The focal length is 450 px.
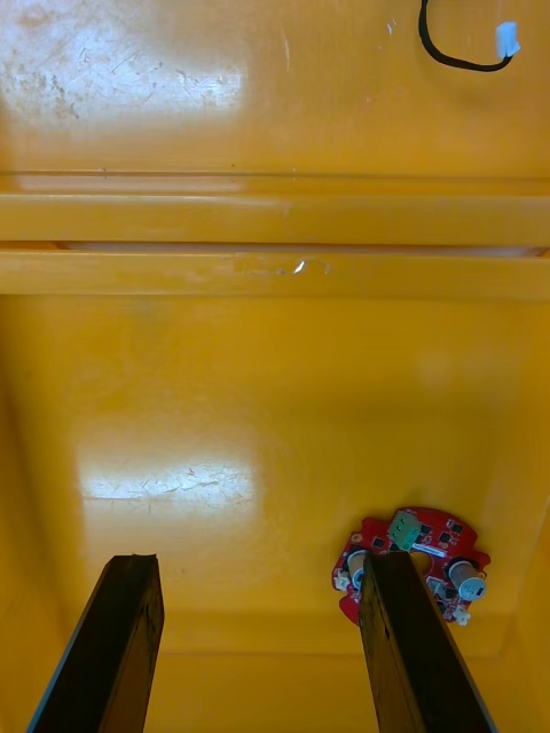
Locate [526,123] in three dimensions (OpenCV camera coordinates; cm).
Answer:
(11.0, -9.7, 18.6)

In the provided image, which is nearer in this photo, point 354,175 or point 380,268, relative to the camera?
point 380,268

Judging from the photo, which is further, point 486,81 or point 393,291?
point 486,81

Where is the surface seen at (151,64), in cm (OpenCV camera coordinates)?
(-4.5, -11.7, 18.0)

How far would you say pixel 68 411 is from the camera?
239 millimetres

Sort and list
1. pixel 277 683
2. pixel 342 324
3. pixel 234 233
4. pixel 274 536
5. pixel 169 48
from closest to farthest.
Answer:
pixel 234 233, pixel 169 48, pixel 342 324, pixel 274 536, pixel 277 683

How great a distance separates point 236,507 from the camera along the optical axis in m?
0.261

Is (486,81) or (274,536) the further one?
(274,536)

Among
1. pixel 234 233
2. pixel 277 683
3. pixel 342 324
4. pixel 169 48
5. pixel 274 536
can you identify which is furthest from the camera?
pixel 277 683

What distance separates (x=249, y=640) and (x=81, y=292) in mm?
270

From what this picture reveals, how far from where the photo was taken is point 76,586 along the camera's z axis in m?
0.288

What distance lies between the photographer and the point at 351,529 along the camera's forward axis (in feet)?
0.871

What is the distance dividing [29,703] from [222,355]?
255 mm

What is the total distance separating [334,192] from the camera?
189 millimetres

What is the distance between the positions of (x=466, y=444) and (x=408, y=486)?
0.130ft

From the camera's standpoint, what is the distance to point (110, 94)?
18.4 centimetres

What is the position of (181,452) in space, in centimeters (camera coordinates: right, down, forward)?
(-4.5, 5.4, 24.7)

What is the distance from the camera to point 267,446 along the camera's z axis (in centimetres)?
24.5

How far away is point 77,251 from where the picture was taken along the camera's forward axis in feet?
0.478

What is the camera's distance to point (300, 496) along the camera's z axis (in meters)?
0.257

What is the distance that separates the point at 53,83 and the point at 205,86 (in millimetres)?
63

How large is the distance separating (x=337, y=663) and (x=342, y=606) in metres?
0.071

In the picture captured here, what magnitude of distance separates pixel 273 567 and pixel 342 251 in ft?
0.699
